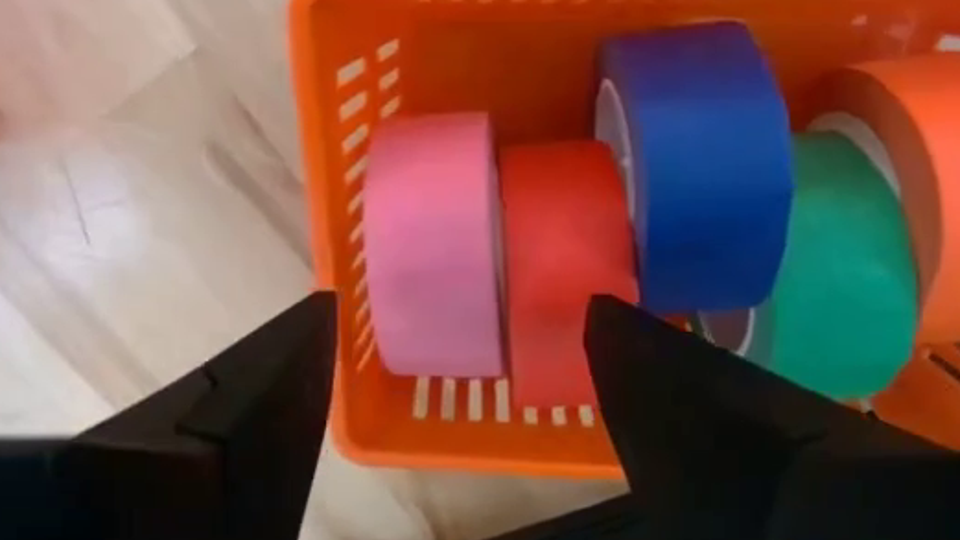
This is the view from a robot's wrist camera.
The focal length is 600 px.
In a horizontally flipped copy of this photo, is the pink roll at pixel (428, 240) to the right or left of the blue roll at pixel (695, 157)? right
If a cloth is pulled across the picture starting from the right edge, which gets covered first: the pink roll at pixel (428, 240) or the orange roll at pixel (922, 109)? the orange roll
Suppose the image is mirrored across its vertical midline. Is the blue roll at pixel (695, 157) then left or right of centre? left
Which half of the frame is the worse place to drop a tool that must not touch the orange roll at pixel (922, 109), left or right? right
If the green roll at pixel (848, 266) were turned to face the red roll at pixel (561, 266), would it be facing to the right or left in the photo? left
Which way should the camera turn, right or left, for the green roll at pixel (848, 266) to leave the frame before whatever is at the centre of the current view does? left
